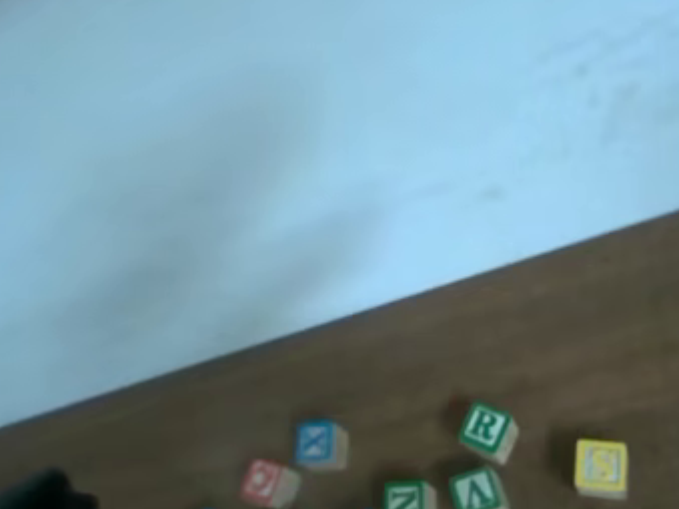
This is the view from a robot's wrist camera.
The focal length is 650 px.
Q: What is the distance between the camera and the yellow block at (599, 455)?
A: The yellow block at (599, 455) sits about 42.4cm away.
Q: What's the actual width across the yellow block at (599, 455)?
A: 3.2cm wide.
